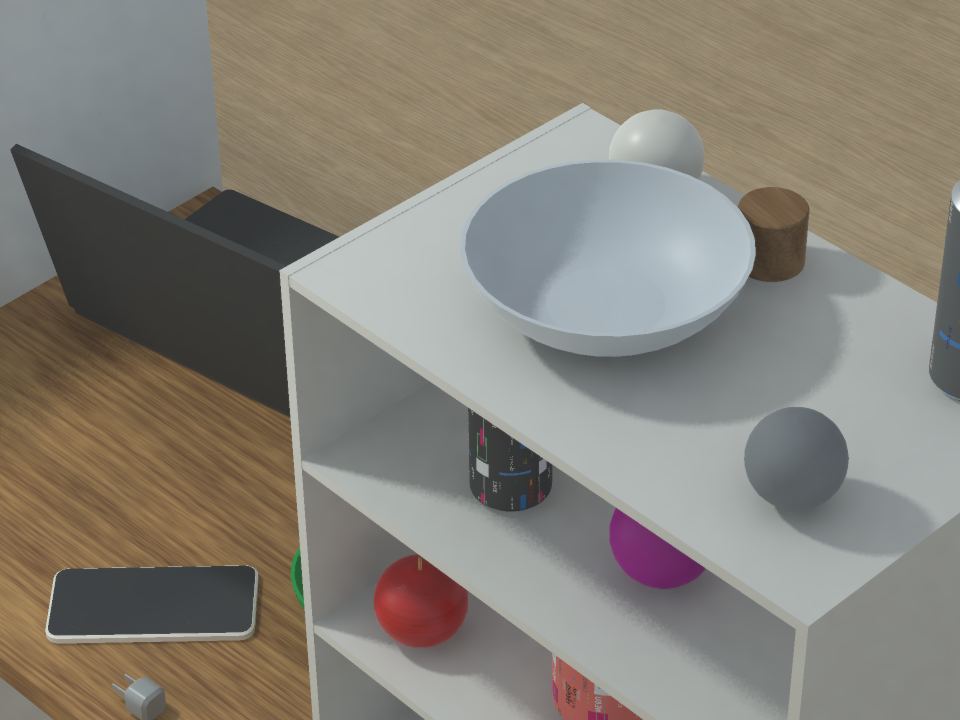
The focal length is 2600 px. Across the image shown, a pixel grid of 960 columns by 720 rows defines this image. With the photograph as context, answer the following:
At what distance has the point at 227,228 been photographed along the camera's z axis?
2.395m

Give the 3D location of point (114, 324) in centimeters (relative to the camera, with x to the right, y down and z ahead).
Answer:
(-32.1, -3.1, 228.5)

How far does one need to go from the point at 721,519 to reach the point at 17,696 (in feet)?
4.367

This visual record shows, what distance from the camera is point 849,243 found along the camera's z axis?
143.76 inches

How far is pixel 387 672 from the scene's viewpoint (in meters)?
1.755

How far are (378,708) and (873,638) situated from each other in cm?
56.5

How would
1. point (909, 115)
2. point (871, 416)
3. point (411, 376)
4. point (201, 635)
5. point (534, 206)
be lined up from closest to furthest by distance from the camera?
point (871, 416), point (534, 206), point (411, 376), point (201, 635), point (909, 115)

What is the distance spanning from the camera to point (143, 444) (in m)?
2.181

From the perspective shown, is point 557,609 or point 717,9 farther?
point 717,9

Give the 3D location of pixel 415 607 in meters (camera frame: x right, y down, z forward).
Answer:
(-0.043, 0.165, 1.734)

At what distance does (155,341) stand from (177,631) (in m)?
0.347

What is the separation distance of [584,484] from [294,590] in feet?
1.839

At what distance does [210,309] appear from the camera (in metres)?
2.151

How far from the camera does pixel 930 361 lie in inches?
59.41

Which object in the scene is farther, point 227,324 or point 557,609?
point 227,324

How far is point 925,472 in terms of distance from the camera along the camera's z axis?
1.454 meters

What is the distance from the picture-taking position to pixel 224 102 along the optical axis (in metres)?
3.943
